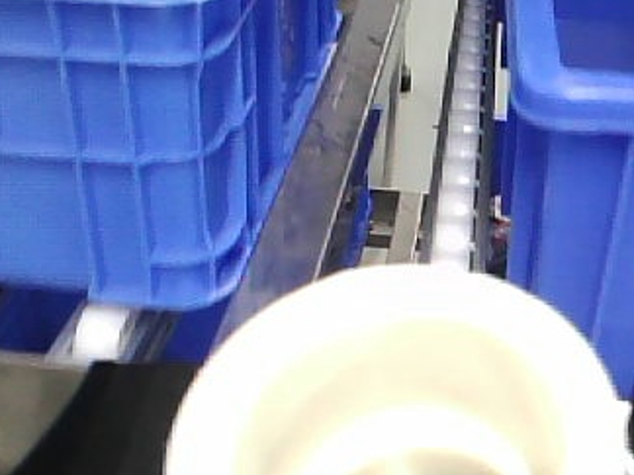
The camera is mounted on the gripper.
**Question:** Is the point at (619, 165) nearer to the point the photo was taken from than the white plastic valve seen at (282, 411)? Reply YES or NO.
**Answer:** NO

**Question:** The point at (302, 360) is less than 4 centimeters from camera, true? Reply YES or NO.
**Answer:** NO

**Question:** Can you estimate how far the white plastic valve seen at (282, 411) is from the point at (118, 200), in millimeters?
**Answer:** 368 millimeters

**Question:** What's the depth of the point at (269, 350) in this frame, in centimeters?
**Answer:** 10.6 centimeters

